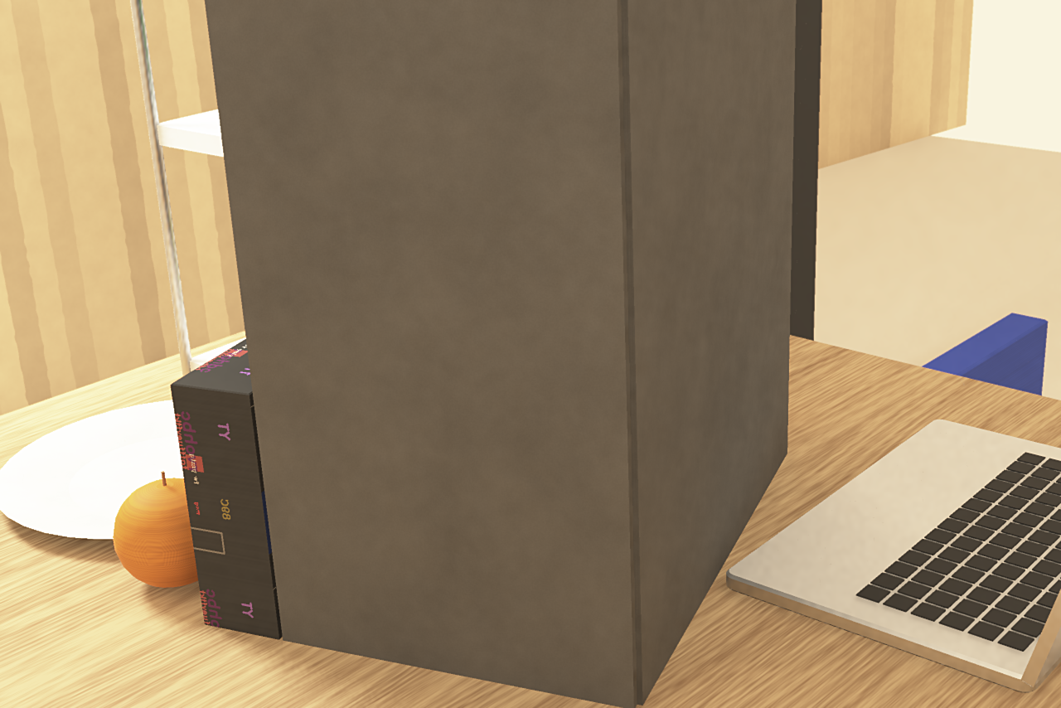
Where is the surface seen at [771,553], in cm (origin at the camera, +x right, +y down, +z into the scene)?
(16.4, 13.6, 100.0)

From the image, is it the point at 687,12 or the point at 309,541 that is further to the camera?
the point at 309,541

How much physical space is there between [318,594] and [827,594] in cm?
32.5

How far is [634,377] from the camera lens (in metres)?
0.788

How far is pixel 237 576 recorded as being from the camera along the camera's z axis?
94.2 cm

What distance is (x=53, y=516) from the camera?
1104 mm

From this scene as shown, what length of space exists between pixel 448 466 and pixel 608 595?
11.8cm

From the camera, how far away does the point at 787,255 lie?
3.625ft

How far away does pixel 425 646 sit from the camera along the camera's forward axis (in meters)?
0.903

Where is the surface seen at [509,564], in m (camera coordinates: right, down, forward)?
(-0.012, 0.122, 0.856)

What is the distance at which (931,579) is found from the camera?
95.7cm

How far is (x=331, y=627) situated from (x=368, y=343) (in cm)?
20.1

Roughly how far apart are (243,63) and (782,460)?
55.6 cm

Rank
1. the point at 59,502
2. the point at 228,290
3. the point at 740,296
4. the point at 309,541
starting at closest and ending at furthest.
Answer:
the point at 309,541 → the point at 740,296 → the point at 59,502 → the point at 228,290

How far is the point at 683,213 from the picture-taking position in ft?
2.757

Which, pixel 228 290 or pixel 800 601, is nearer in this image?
pixel 800 601

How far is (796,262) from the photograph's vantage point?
3.002m

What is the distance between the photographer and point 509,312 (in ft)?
2.615

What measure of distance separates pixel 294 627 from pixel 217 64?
35.8cm

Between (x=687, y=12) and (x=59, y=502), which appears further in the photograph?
(x=59, y=502)

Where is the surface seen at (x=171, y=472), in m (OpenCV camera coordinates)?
(-0.289, 0.095, 1.185)

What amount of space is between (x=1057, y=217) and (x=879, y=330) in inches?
48.05

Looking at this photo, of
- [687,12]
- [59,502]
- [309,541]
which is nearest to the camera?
[687,12]
